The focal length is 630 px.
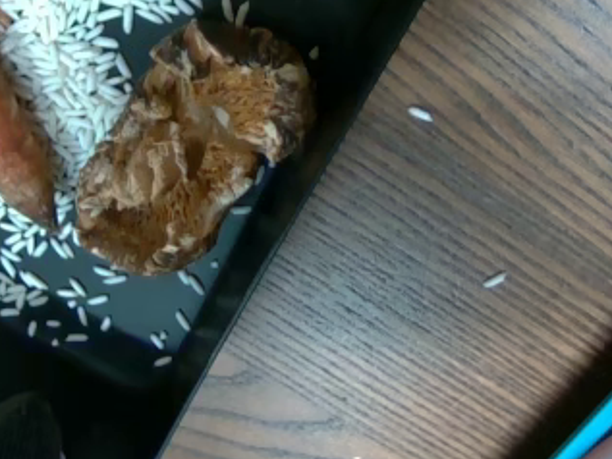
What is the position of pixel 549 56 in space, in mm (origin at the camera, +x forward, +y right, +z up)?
(140, 57, 40)

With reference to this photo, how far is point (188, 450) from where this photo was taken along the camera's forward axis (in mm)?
213

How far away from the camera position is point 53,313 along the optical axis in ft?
0.638

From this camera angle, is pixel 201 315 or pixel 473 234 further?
pixel 201 315

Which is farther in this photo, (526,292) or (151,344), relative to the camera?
(151,344)

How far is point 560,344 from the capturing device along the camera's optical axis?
17.2 centimetres

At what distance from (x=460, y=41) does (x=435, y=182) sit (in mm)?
36

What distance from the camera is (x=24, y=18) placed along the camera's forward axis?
0.155m

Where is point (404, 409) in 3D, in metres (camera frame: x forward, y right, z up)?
(0.191, 0.030, -0.055)

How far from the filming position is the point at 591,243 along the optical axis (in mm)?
158

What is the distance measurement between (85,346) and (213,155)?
3.27 inches

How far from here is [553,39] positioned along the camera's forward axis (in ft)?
0.455

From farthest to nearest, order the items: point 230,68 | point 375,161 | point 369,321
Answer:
1. point 369,321
2. point 375,161
3. point 230,68

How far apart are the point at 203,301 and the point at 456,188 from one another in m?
0.078

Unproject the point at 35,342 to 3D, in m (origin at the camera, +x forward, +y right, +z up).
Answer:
(0.199, -0.082, -0.034)

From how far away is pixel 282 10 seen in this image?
14.5 cm

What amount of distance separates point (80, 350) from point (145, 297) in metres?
0.031

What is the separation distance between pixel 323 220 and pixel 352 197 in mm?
10

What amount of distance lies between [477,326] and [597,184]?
5.1 cm

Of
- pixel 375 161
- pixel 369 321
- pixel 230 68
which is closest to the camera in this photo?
pixel 230 68

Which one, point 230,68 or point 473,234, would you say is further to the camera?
point 473,234

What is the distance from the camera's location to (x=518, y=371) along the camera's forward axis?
0.584 feet

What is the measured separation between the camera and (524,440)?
0.188 meters
